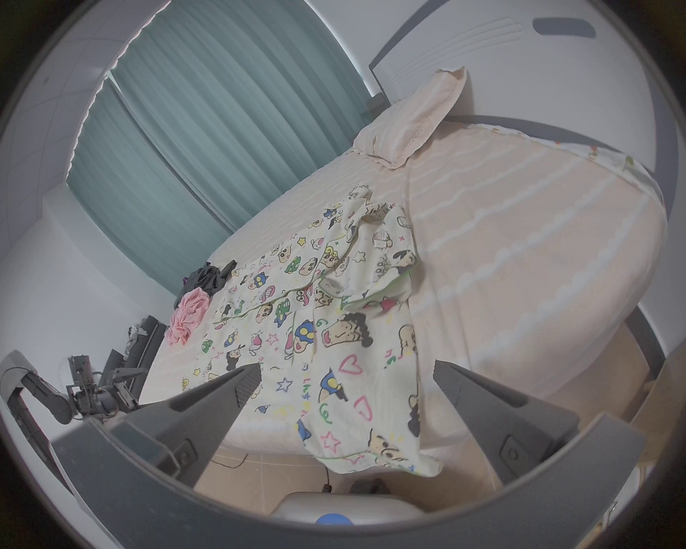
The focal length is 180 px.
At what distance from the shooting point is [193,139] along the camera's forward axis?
110.3cm

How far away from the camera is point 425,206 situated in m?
0.31

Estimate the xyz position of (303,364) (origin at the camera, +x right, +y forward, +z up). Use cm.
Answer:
(-5.0, 22.3, -11.6)

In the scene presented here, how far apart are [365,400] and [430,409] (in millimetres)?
62

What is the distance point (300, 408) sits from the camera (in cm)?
18.4

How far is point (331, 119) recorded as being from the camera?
1.27 metres

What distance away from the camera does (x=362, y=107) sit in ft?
4.07

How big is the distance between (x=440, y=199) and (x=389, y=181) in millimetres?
193

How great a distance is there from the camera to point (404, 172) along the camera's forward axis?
43.9 centimetres

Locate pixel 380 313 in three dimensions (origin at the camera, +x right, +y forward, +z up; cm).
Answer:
(4.5, 20.8, -4.4)

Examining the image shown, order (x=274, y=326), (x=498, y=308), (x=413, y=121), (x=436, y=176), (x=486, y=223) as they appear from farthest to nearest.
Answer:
1. (x=413, y=121)
2. (x=436, y=176)
3. (x=274, y=326)
4. (x=486, y=223)
5. (x=498, y=308)

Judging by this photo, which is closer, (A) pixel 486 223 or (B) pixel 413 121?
(A) pixel 486 223

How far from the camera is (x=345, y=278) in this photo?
0.946ft

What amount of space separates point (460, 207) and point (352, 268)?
204 mm

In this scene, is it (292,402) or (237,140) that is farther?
(237,140)

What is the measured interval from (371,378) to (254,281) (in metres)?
0.40

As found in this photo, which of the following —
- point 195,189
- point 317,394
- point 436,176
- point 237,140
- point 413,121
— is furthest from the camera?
point 195,189

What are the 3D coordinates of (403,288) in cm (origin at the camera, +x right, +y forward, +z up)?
(6.9, 20.3, -1.6)

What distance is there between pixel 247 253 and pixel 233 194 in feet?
3.85

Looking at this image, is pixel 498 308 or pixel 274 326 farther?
pixel 274 326

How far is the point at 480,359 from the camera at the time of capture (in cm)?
13.5

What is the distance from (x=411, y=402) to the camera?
14.1 cm

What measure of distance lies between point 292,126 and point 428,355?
1.74 m
